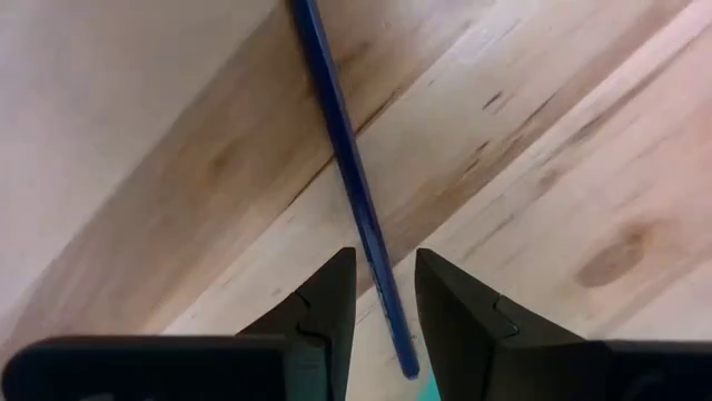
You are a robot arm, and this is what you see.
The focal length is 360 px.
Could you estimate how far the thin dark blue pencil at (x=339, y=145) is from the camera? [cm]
11.1 cm.
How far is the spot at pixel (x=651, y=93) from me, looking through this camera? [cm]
11.7 cm.
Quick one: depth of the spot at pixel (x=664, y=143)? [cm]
12.4 cm.
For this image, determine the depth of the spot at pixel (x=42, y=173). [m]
0.108 m.
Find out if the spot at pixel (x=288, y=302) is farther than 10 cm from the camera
No.
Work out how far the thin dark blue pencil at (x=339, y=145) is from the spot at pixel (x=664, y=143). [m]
0.114 m.
